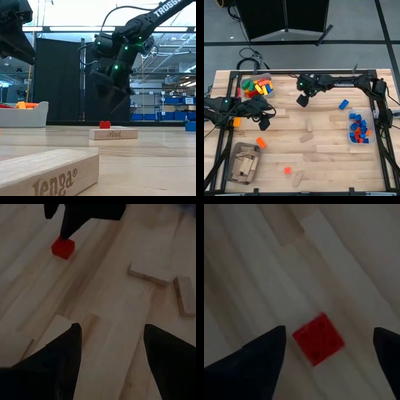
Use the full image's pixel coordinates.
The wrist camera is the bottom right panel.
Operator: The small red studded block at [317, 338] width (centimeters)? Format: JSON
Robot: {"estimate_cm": 3.2}
